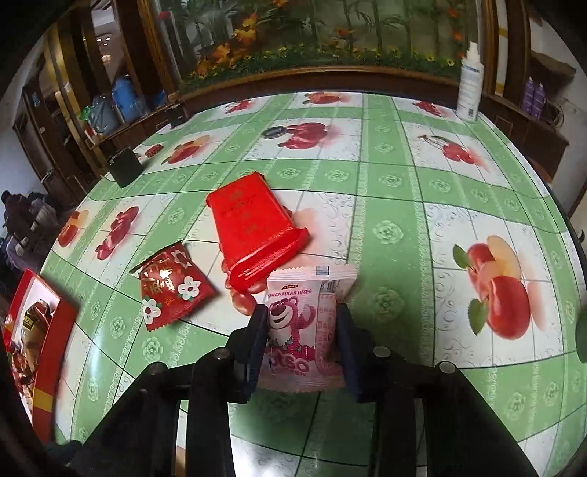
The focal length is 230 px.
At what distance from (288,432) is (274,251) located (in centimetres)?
11.1

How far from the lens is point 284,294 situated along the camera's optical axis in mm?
116

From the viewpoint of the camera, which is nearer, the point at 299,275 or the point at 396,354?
the point at 396,354

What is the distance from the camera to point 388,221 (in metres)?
0.17

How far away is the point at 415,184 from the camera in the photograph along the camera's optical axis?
189 millimetres

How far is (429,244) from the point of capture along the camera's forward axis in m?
0.15

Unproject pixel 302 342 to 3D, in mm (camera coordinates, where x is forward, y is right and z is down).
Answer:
(100, 2, 42)

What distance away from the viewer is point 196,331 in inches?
5.22

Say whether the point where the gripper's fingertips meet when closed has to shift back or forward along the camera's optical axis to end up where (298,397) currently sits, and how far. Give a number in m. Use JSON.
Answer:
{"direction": "back", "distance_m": 0.026}

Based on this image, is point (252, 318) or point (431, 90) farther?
point (431, 90)

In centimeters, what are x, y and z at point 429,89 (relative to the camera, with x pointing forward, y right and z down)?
(72.2, 60.9, -76.8)

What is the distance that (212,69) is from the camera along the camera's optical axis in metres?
0.88

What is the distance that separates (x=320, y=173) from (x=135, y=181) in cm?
31.7

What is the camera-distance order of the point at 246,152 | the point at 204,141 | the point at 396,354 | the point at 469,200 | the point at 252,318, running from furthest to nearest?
the point at 204,141, the point at 246,152, the point at 469,200, the point at 252,318, the point at 396,354

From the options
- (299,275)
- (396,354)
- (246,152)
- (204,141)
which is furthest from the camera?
(204,141)

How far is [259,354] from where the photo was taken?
0.286 feet

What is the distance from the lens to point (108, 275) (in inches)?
6.96

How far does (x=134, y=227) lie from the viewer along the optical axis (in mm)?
216

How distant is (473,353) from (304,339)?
0.10 meters

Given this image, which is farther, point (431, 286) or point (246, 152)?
point (246, 152)

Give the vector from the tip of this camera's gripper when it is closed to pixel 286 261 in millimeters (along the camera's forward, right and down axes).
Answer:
(25, -10, -31)

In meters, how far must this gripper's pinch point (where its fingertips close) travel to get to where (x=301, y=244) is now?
0.05

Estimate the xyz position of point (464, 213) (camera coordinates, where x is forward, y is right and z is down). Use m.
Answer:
(0.160, 0.147, -0.035)

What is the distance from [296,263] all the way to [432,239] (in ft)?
0.34

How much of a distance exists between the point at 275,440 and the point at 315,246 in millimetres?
129

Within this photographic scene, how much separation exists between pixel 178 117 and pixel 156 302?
53.3 centimetres

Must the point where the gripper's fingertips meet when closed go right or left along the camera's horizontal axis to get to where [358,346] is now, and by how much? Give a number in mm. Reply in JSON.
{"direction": "right", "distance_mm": 22}
